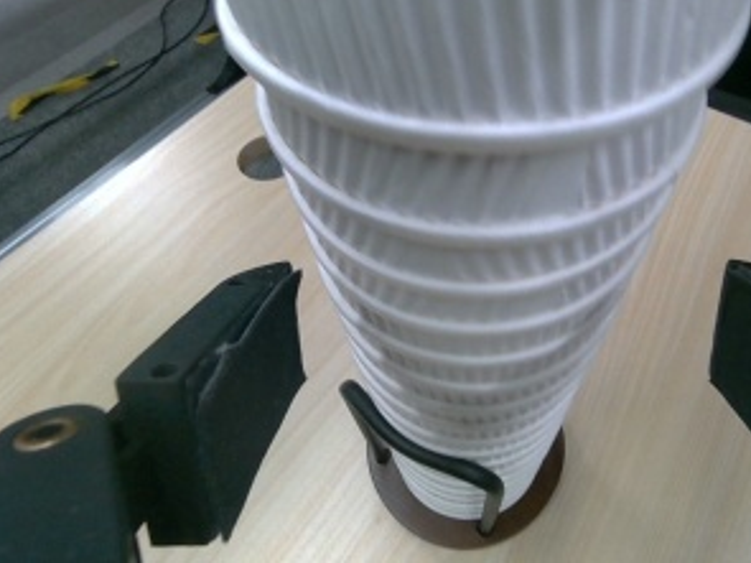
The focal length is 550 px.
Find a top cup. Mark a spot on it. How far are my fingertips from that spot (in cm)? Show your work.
Where the fingertips would meet: pixel (501, 294), depth: about 11.4 cm
Top cup: pixel (492, 36), depth: about 6.0 cm
Ahead = object depth - fingertip depth = 6.0 - 11.4 = -5.4 cm
Right of the fingertips: about -0.5 cm
Down from the fingertips: about -3.1 cm
Distance = sqrt(ahead^2 + right^2 + down^2) = sqrt((-5.4)^2 + (-0.5)^2 + (-3.1)^2) = 6.2 cm
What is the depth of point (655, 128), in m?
0.076
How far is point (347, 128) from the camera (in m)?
0.072
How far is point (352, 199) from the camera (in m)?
0.084
